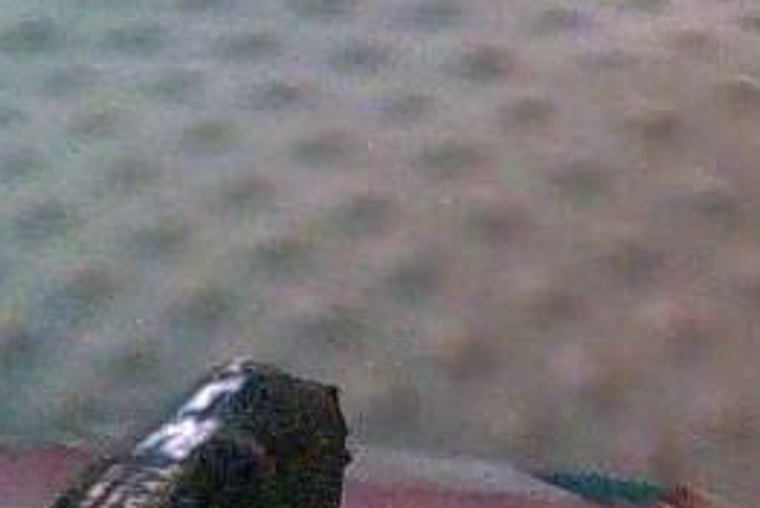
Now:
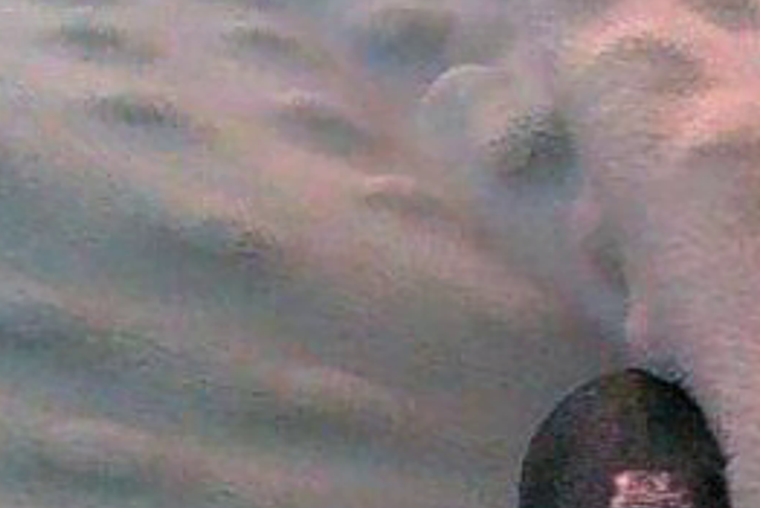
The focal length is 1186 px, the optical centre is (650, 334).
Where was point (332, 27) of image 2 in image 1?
out of view
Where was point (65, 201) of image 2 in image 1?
out of view
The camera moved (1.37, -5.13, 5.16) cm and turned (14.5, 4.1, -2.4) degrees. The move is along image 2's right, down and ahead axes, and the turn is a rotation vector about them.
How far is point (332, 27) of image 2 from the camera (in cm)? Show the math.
Match in image 1: out of view, so can't triangulate
Estimated depth ≈ 13.1 cm
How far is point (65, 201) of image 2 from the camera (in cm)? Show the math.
Match in image 1: out of view, so can't triangulate
Estimated depth ≈ 10.0 cm
